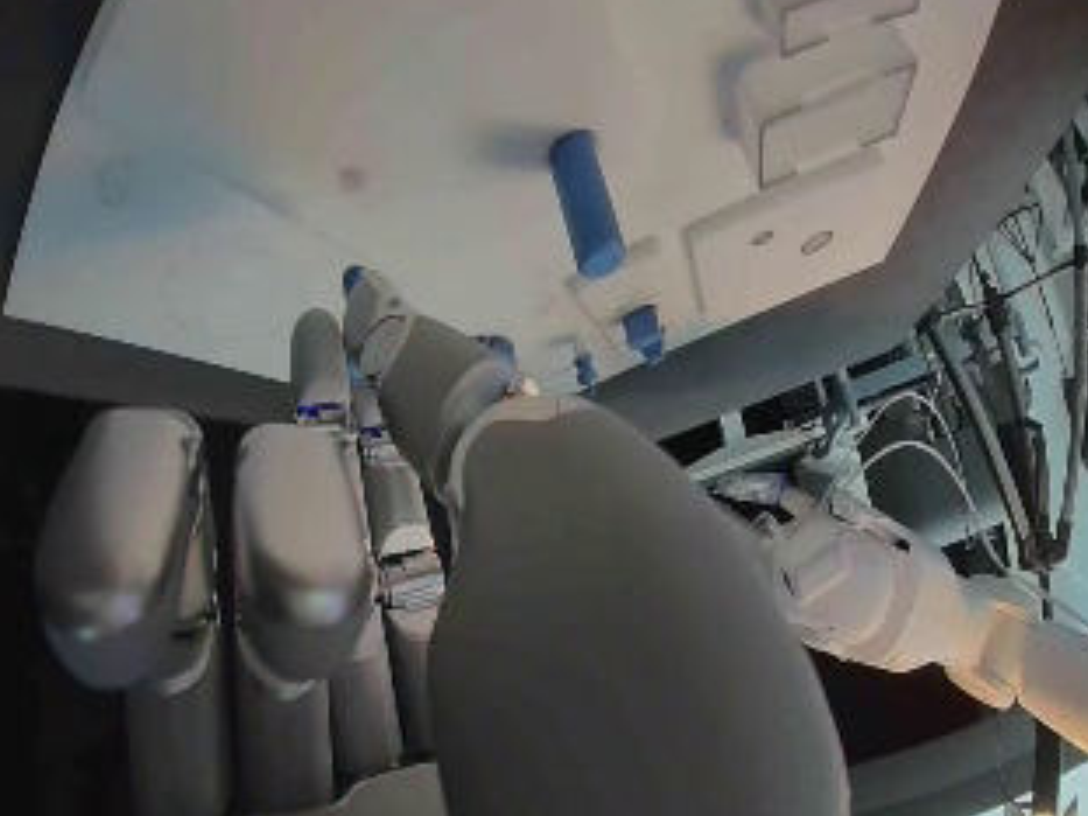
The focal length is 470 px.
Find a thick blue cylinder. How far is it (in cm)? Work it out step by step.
Location: (589, 211)
Edge pixels: (568, 134), (606, 276)
Span in pixels = sqrt((606 - 568)^2 + (276 - 134)^2) = 147 px
Physical span: about 4.3 cm
Distance = focal length * physical span / span in pixels = 470 * 4.3 / 147 = 13.7 cm
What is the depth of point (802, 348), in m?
0.468
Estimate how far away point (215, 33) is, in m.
0.088
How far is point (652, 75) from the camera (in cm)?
13.1
